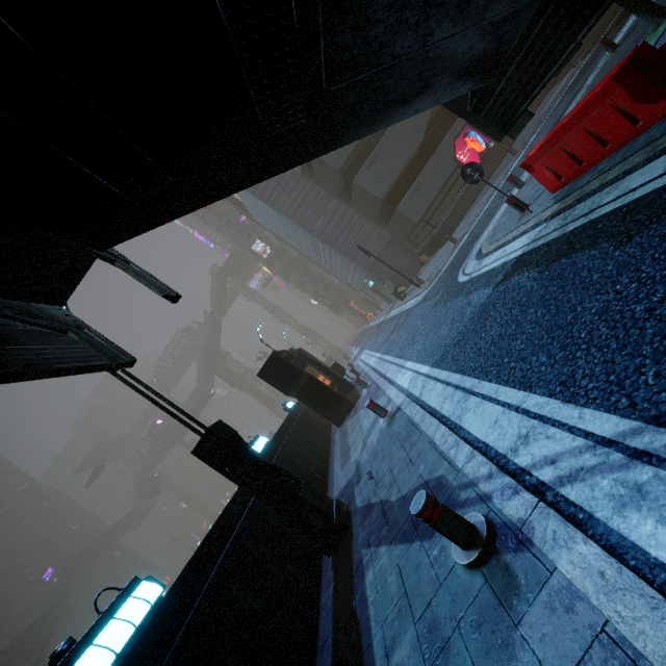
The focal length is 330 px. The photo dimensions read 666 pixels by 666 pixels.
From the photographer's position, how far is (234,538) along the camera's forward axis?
203 inches

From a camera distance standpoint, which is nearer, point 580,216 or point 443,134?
point 580,216

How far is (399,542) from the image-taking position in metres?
4.08

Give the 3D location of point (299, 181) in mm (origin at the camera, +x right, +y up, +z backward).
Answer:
(-2374, 10628, -23375)

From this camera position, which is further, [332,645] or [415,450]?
[415,450]

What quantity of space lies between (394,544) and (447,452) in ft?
4.32

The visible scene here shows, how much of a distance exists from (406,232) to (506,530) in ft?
67.4

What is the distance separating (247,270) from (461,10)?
69972 mm

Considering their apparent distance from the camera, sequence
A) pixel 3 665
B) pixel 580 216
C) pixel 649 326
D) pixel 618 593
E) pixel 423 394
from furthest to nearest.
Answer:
pixel 3 665
pixel 423 394
pixel 580 216
pixel 649 326
pixel 618 593

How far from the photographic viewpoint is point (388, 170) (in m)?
19.3

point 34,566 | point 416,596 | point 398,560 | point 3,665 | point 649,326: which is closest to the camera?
point 649,326

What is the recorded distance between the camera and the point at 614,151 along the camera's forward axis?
534 centimetres

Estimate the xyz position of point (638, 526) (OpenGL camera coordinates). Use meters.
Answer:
(1.76, -1.11, -1.92)

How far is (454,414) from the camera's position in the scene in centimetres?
493

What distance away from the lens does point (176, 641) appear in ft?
11.1

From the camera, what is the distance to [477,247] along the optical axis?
10.8 meters

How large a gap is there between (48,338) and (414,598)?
5505mm

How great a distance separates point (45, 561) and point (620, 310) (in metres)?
79.8

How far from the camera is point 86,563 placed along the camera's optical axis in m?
49.1

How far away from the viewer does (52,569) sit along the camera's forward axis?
176ft

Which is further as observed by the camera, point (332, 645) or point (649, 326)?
point (332, 645)

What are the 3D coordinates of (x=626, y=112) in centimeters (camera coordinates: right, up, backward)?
(427, 319, -483)

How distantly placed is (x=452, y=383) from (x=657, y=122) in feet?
15.2
